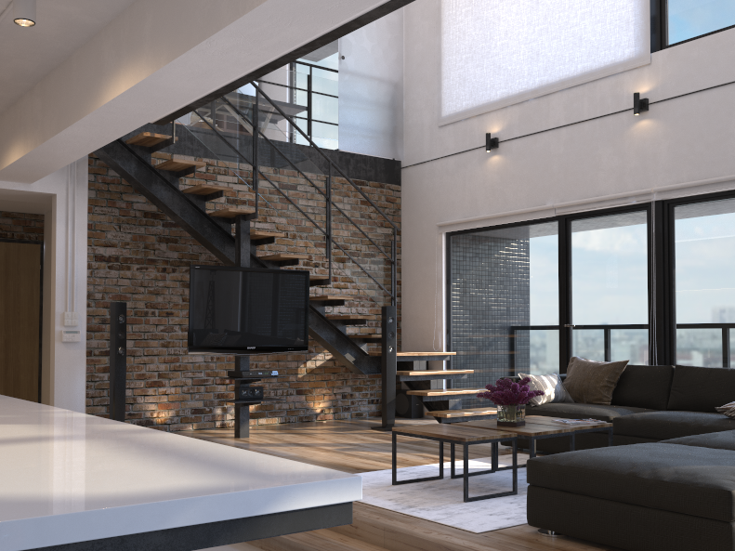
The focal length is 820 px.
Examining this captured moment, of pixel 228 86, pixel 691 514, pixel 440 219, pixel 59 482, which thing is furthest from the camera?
pixel 440 219

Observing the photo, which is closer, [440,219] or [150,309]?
[150,309]

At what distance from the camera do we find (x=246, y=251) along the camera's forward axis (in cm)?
742

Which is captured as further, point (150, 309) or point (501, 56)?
point (501, 56)

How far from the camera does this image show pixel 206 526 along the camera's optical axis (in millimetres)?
1048

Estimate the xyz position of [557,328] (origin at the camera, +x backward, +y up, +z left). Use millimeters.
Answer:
(-7836, -504, -1794)

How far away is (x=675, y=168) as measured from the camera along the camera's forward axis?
687 cm

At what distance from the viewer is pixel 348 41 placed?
30.3 ft

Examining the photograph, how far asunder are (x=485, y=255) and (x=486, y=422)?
140 inches

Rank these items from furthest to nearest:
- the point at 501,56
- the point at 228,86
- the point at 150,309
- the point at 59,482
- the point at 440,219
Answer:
the point at 440,219 > the point at 501,56 > the point at 150,309 > the point at 228,86 > the point at 59,482

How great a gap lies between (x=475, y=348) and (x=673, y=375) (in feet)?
8.69

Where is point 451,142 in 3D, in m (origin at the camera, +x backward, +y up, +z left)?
(-9.01, 1.44, -0.90)

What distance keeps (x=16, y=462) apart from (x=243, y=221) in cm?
618

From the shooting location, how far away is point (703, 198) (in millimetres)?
6724

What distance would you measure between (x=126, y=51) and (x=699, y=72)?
4.61 metres

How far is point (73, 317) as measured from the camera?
7192 mm

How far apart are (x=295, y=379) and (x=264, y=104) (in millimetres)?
2900

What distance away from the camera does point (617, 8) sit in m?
7.40

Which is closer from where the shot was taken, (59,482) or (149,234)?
(59,482)

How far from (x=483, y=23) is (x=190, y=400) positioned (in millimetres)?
4865

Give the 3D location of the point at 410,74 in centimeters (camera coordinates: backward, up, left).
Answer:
(-961, 231, -49)

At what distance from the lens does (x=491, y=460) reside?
19.6ft

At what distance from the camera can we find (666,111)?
6.97m
